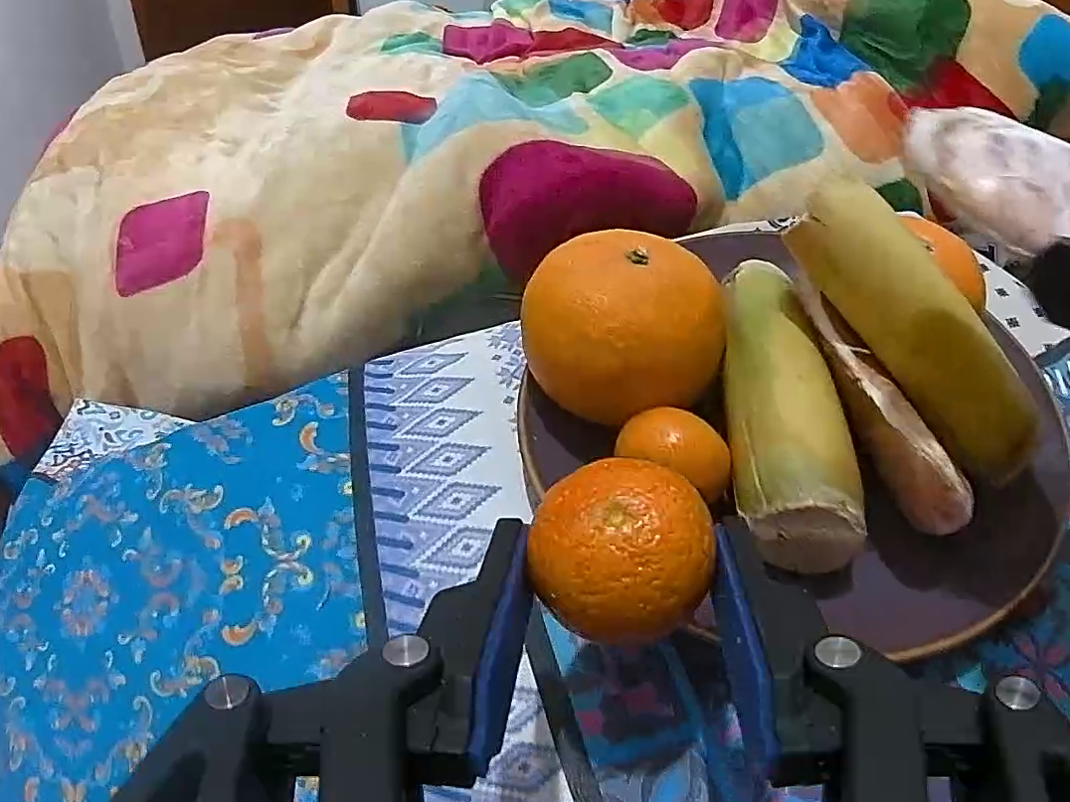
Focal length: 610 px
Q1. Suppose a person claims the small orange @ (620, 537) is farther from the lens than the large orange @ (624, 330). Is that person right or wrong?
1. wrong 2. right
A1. 1. wrong

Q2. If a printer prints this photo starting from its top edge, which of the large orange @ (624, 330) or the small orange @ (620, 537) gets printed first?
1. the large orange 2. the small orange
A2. 1. the large orange

